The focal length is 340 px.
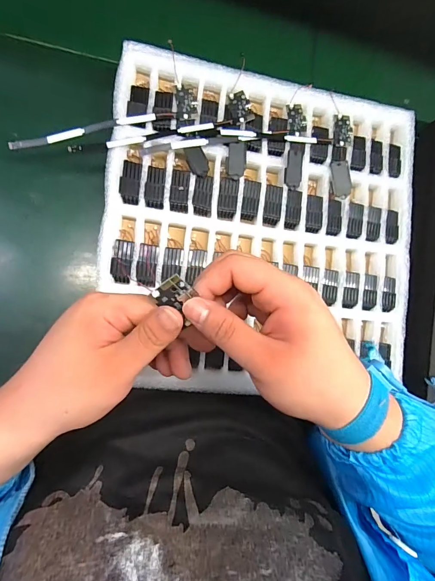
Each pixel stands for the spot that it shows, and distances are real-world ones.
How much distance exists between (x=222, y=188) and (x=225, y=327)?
0.20m

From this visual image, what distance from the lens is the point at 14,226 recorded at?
364 millimetres

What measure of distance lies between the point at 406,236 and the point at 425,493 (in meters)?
0.27

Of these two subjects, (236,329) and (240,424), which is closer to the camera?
(236,329)

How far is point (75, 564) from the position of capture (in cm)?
19.0

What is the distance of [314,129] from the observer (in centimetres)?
38.9

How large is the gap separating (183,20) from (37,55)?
24.5cm

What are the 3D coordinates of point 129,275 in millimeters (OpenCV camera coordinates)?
(-86, -15, 330)

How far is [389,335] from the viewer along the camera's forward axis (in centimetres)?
39.1

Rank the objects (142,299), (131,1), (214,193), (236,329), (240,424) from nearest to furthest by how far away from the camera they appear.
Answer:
(236,329) → (142,299) → (240,424) → (214,193) → (131,1)

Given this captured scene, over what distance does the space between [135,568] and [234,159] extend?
0.34m

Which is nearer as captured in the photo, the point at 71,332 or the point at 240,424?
the point at 71,332

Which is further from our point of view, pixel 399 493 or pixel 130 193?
pixel 130 193

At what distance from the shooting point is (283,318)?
207mm

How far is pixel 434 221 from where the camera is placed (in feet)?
1.38

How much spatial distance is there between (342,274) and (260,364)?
223 millimetres

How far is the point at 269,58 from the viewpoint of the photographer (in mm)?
500

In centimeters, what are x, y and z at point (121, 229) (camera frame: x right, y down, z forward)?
(-9.6, -6.1, 33.9)

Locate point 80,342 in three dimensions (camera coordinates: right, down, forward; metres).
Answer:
(-0.085, 0.033, 0.211)

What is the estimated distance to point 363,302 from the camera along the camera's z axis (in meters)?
0.38

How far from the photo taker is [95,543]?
8.05 inches

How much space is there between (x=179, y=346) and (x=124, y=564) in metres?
0.13

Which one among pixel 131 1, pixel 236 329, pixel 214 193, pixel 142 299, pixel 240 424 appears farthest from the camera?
pixel 131 1
